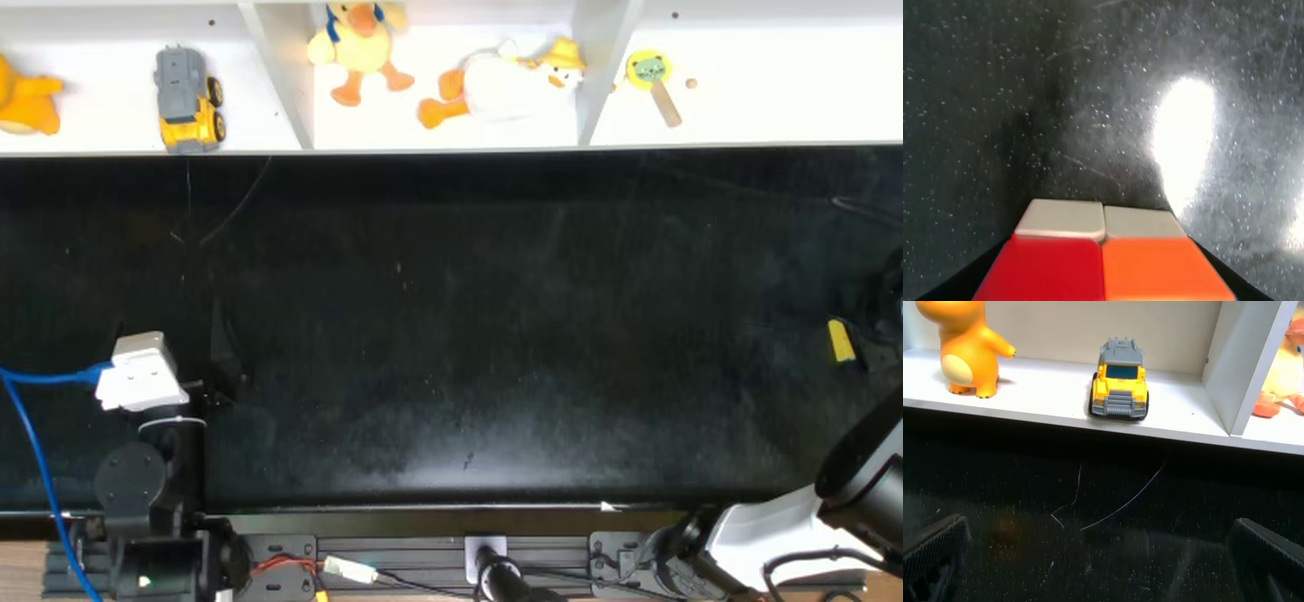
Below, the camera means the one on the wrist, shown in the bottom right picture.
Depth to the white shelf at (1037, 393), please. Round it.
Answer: 34 centimetres.
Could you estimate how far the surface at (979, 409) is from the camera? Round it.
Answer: 31 centimetres.
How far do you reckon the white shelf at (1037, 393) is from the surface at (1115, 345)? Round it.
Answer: 12 centimetres.
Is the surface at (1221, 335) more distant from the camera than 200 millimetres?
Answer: Yes.
